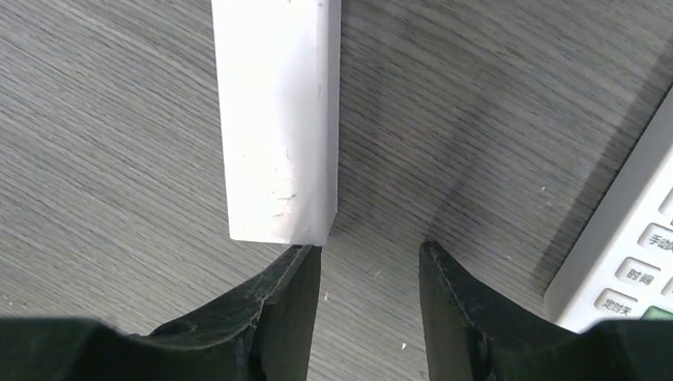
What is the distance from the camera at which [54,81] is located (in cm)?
16.5

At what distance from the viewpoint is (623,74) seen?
0.376 ft

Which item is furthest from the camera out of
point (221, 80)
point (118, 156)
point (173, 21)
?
point (118, 156)

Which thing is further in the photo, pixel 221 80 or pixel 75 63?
pixel 75 63

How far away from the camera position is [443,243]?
0.147 m

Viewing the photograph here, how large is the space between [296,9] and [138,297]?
0.466ft

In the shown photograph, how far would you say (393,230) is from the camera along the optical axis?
0.493 ft

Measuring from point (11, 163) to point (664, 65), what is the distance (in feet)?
0.739

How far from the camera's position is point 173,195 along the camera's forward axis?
0.555 ft

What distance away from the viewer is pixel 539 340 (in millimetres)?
67

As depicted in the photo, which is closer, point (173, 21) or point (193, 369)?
point (193, 369)

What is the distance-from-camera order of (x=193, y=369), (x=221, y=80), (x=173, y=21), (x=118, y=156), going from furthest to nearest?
(x=118, y=156) > (x=173, y=21) > (x=221, y=80) > (x=193, y=369)

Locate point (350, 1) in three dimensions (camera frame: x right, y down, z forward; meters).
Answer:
(0.004, -0.054, 0.128)

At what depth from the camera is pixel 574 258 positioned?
130mm

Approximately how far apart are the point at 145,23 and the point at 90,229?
0.285 feet

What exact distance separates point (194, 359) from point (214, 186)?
0.120 meters

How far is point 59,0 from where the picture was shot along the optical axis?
0.153 m

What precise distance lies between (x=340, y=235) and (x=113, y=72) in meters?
0.094

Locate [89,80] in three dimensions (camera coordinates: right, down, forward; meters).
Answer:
(-0.084, -0.038, 0.161)

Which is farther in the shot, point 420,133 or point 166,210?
point 166,210

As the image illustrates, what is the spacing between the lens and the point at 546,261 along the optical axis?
14.0 centimetres

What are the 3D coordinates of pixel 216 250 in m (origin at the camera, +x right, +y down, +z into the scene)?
(-0.045, 0.023, 0.173)
